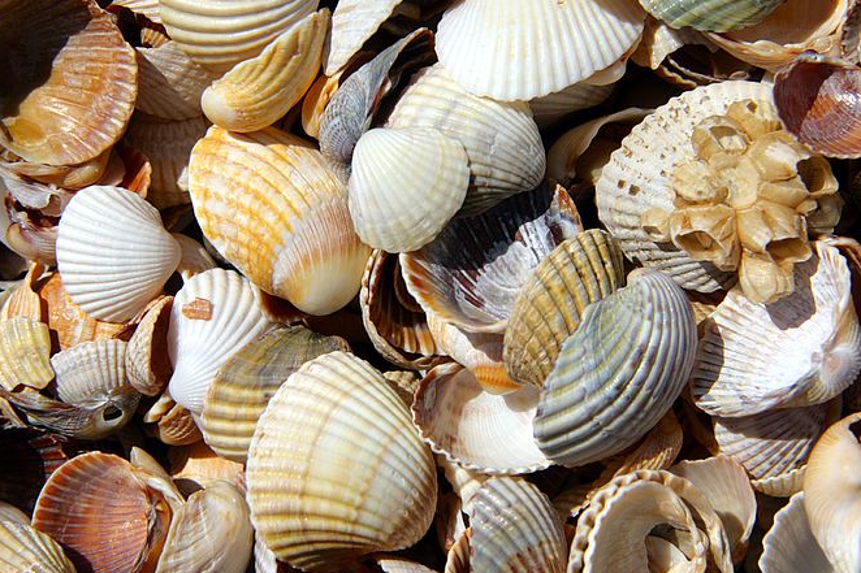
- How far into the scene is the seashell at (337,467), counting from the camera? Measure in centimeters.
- 18.7 centimeters
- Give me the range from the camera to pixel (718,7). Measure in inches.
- 7.5 inches
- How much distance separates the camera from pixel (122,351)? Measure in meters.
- 0.206 meters
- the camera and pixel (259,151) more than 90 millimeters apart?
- yep
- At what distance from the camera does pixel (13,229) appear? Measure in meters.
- 0.212 meters
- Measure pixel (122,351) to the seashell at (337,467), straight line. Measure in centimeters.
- 4.3 centimeters
